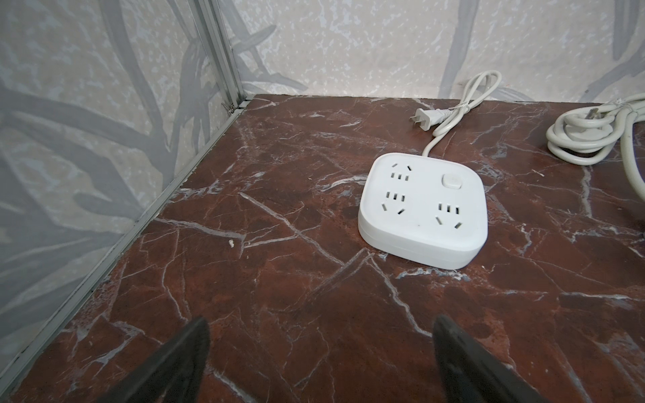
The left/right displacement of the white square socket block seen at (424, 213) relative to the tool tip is 3.3 in to the right.
